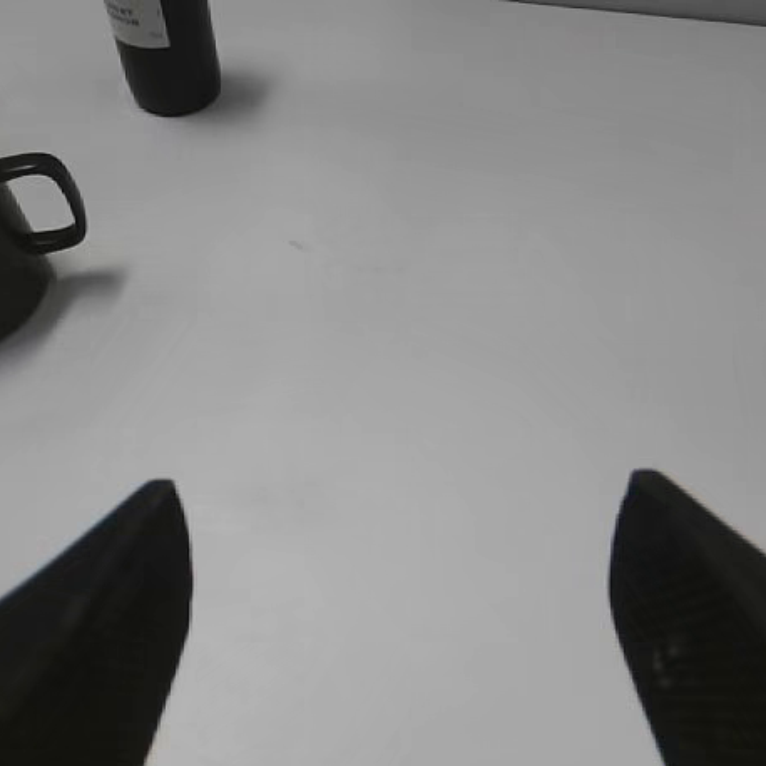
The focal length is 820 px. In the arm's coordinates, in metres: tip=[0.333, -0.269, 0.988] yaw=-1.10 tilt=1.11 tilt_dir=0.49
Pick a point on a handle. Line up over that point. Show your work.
Handle: at (19, 166)
Going straight down, the gripper lands: below the image
Offset right in the image ≈ -0.177 m
Offset up in the image ≈ 0.258 m
Image right, in the arm's axes = (cos(yaw), sin(yaw)) = (cos(-1.10), sin(-1.10)) = (0.454, -0.891)
Image up, in the arm's axes = (-sin(yaw), cos(yaw)) = (0.891, 0.454)
Move = offset right · image right + offset up · image up = -0.177 · (0.454, -0.891) + 0.258 · (0.891, 0.454) = (0.150, 0.275) m
New position = tip + move = (0.333, -0.269) + (0.150, 0.275) = (0.483, 0.006) m
Distance to move = √(0.150² + 0.275²) = 0.313 m
Lined up to begin with (within 0.02 m)? 0.313 ≥ 0.02, so no
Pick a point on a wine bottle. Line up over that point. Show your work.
Wine bottle: at (164, 37)
Going straight down, the gripper lands: below the image
Offset right in the image ≈ -0.140 m
Offset up in the image ≈ 0.402 m
Image right, in the arm's axes = (cos(yaw), sin(yaw)) = (cos(-1.10), sin(-1.10)) = (0.454, -0.891)
Image up, in the arm's axes = (-sin(yaw), cos(yaw)) = (0.891, 0.454)
Move = offset right · image right + offset up · image up = -0.140 · (0.454, -0.891) + 0.402 · (0.891, 0.454) = (0.295, 0.307) m
New position = tip + move = (0.333, -0.269) + (0.295, 0.307) = (0.628, 0.038) m
Distance to move = √(0.295² + 0.307²) = 0.426 m
Lined up to begin with (within 0.02 m)? 0.426 ≥ 0.02, so no
